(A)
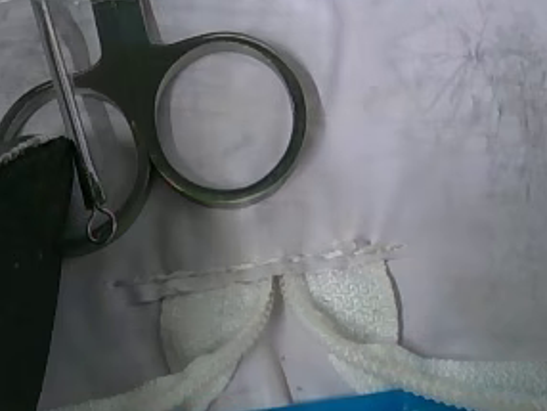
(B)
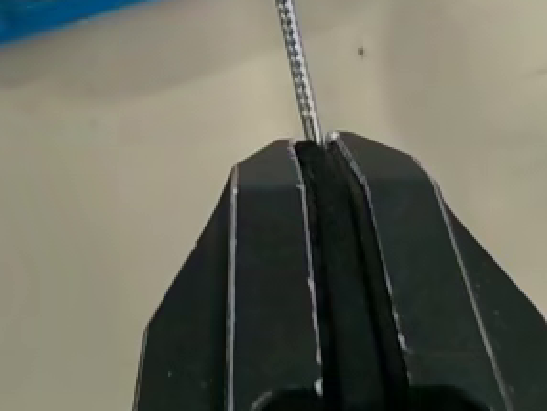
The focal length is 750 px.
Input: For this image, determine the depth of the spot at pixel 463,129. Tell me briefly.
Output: Looks like 0.138 metres.
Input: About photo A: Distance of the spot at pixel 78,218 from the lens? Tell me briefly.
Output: Its depth is about 0.100 metres.
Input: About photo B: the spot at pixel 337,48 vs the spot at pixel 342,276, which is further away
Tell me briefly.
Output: I think the spot at pixel 337,48.
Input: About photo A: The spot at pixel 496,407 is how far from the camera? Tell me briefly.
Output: 0.094 metres from the camera.
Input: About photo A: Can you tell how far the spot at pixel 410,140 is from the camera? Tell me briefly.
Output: Its depth is about 0.109 metres.
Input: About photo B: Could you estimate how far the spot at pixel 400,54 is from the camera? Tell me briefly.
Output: Estimated at 0.137 metres.
